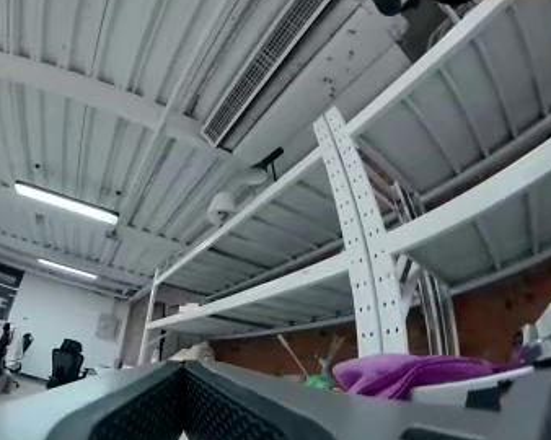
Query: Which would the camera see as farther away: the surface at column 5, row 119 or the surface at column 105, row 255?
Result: the surface at column 105, row 255
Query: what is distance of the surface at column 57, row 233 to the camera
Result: 3.10 metres
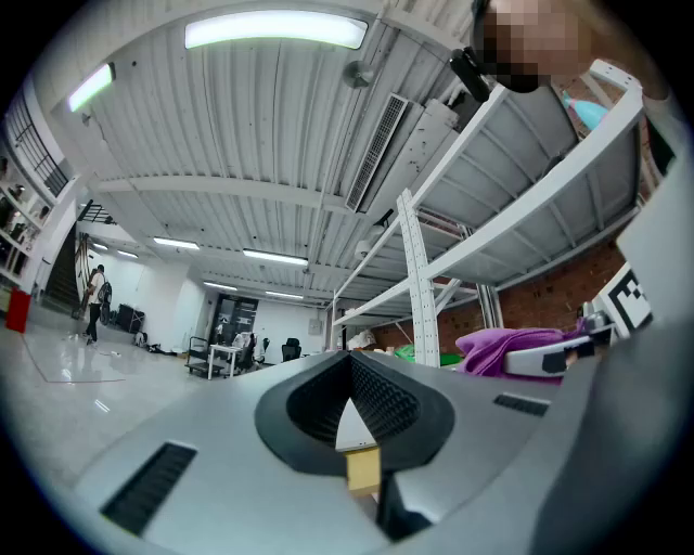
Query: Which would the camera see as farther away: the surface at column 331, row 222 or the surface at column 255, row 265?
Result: the surface at column 255, row 265
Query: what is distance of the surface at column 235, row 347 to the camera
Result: 3.30 metres
